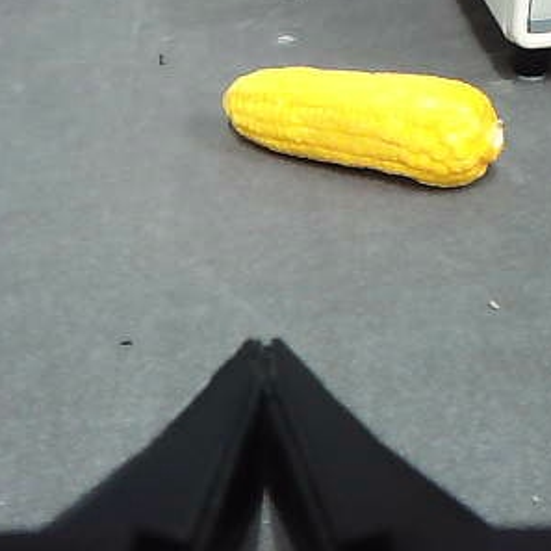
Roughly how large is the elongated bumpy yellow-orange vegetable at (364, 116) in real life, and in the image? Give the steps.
Real span ≈ 13.2 cm
Endpoints: (227, 89), (501, 144)
Apparent span = √((501 - 227)² + (144 - 89)²) = 279 px
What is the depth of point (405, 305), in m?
0.306
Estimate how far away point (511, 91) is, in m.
0.431
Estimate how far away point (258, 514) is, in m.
0.119
